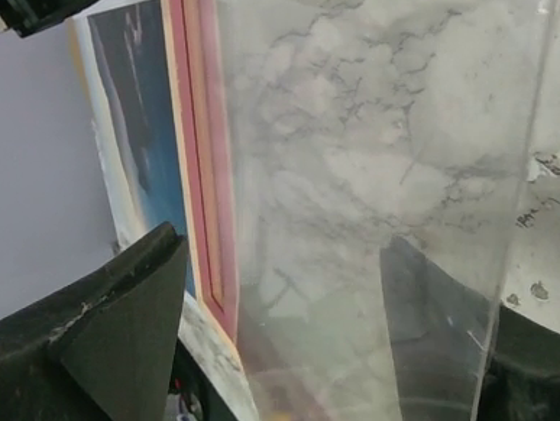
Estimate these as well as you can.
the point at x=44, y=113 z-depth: 81.5 cm
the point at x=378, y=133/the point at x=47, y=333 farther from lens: the point at x=378, y=133
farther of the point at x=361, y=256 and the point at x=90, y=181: the point at x=90, y=181
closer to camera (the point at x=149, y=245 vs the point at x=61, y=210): the point at x=149, y=245
